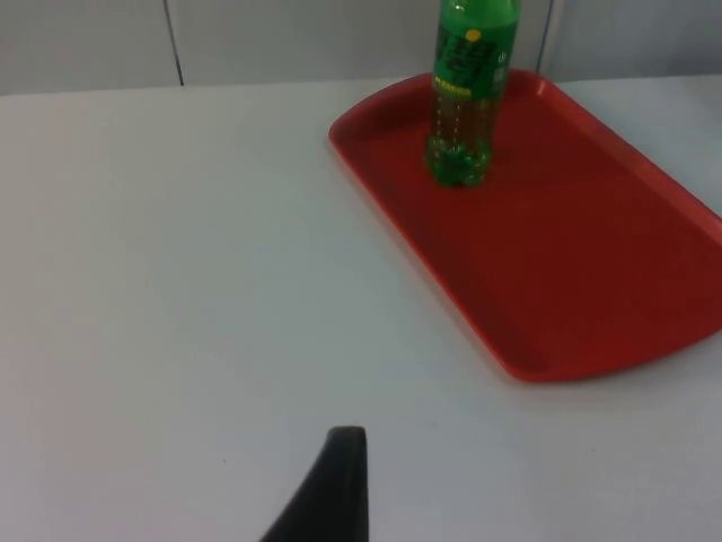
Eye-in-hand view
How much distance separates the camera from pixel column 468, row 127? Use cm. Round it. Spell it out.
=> fifty-nine centimetres
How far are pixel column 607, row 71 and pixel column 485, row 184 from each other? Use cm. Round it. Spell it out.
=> twenty-eight centimetres
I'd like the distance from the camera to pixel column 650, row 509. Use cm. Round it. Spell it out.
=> forty-three centimetres
